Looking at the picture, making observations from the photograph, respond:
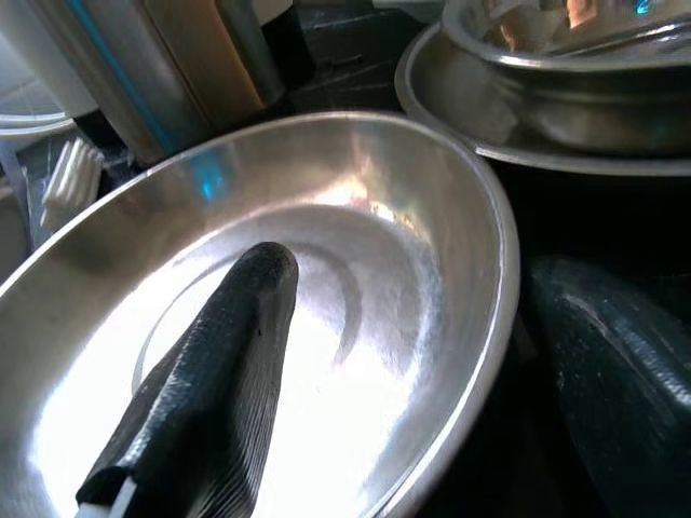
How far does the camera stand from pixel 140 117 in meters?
0.259

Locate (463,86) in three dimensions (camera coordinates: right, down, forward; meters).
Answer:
(0.048, -0.069, 0.180)

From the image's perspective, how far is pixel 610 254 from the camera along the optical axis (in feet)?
0.429

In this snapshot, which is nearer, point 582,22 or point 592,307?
point 592,307

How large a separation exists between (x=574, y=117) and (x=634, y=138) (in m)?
0.018

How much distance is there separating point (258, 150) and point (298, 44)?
0.214m

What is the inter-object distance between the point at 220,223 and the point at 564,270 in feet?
0.512

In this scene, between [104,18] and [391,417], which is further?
[104,18]

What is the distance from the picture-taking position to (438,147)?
0.133 metres

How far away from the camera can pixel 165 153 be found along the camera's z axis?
0.270 m

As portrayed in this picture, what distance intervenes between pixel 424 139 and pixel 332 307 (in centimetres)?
6.3

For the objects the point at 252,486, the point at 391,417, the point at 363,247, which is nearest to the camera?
the point at 252,486

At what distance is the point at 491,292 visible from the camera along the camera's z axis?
0.321 feet

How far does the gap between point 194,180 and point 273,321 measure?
0.141 metres

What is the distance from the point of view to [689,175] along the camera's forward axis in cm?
10.6

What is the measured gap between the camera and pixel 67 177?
0.850ft

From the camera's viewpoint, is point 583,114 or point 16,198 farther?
point 16,198

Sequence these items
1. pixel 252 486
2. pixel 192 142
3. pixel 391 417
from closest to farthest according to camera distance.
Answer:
pixel 252 486 < pixel 391 417 < pixel 192 142

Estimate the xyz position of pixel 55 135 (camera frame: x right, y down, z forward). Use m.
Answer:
(-0.258, -0.103, 0.381)

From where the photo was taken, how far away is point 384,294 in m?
0.146

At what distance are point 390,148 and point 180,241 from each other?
0.108 metres

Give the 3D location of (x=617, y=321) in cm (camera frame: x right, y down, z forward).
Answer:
(4.2, 1.1, 6.7)

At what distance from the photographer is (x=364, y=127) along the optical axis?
0.162 m
